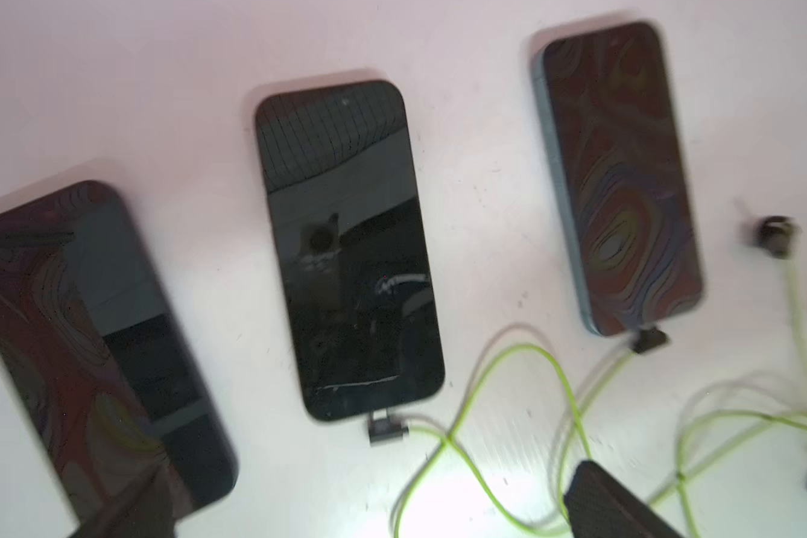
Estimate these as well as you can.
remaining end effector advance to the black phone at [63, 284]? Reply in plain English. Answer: The along-axis distance from the fingertips to the black phone at [63, 284] works out to 88 millimeters.
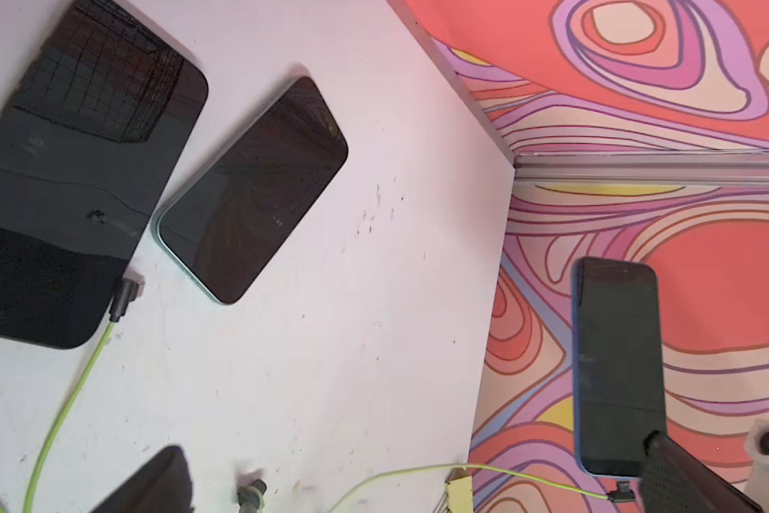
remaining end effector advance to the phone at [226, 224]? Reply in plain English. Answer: The along-axis distance from the fingertips to the phone at [226, 224] works out to 186 millimeters.
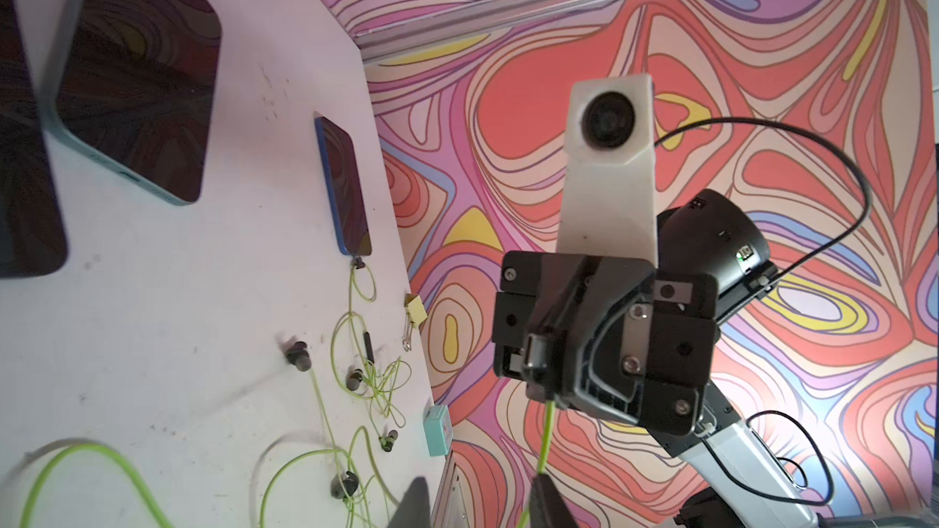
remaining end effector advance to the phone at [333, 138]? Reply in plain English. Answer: The along-axis distance from the fingertips to the phone at [333, 138] works out to 385 millimeters.
